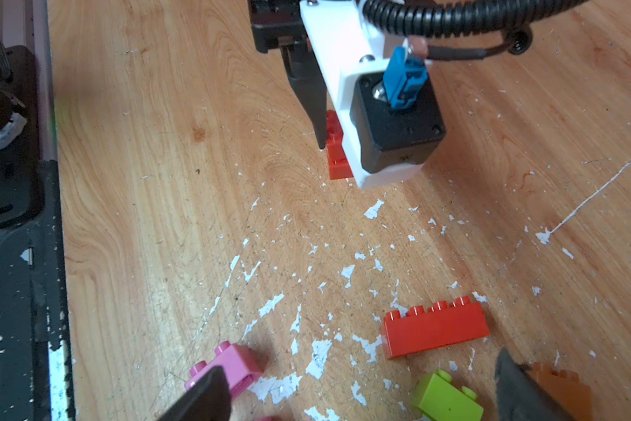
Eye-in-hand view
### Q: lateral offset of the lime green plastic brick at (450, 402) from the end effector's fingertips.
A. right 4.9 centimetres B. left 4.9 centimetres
A.

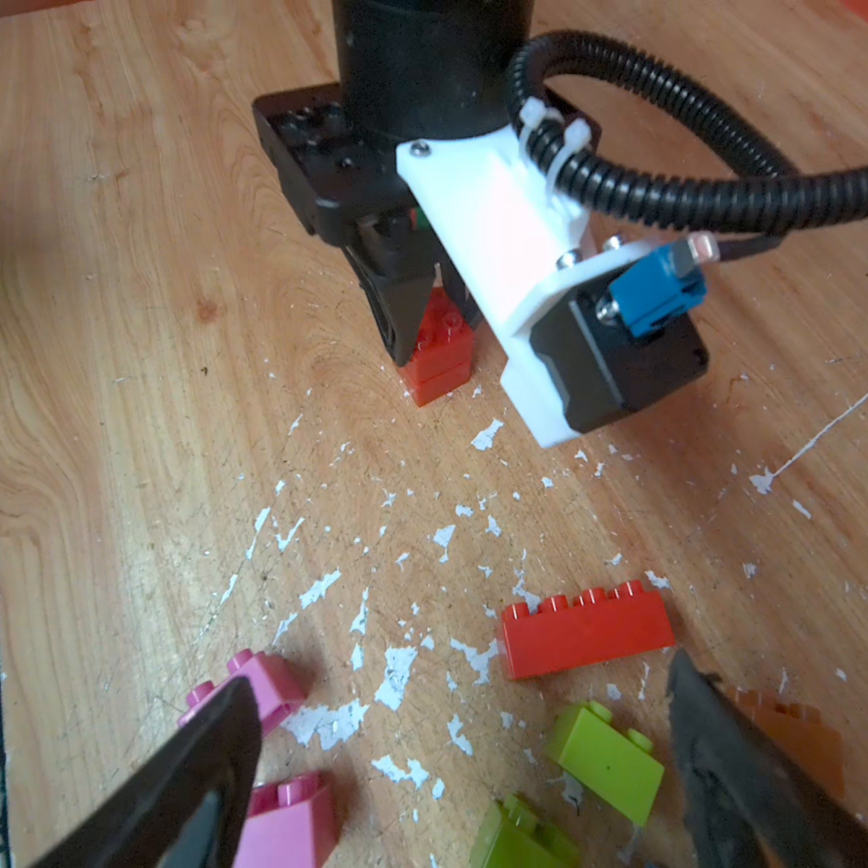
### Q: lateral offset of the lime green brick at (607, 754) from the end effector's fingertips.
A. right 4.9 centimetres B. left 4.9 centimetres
A.

